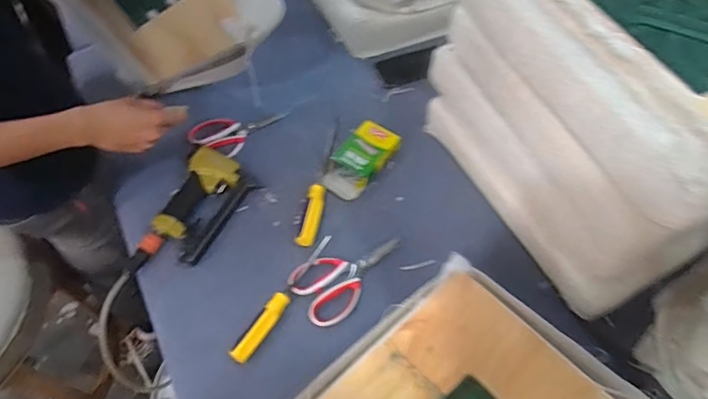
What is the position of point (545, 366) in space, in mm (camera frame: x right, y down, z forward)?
(249, 217, 617)

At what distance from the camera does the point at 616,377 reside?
60.9 cm

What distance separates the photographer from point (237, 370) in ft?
2.280

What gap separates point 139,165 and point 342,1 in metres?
0.570

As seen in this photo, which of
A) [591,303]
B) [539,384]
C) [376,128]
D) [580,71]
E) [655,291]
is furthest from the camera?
[376,128]

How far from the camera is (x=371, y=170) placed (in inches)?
33.37

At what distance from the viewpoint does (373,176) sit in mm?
888

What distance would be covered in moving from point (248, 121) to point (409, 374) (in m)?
0.606

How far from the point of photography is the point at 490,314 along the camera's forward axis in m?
0.644

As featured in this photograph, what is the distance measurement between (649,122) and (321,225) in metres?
0.503

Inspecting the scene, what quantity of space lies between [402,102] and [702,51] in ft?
1.749

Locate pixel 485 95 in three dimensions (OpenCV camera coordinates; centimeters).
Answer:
(21.1, -16.7, 75.9)

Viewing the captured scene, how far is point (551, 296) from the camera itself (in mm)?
743

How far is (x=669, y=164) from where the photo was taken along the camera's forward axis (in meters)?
0.460

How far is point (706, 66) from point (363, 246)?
1.729 feet

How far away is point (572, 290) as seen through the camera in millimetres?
703

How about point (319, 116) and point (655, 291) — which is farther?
point (319, 116)

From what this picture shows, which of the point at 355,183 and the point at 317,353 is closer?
the point at 317,353

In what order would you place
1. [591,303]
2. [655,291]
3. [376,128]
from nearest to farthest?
1. [591,303]
2. [655,291]
3. [376,128]

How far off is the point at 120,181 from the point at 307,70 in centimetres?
45.8

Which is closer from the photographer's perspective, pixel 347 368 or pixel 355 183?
pixel 347 368

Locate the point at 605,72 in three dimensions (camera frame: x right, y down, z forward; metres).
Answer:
(0.283, -0.143, 0.534)

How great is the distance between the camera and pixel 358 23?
1064 millimetres
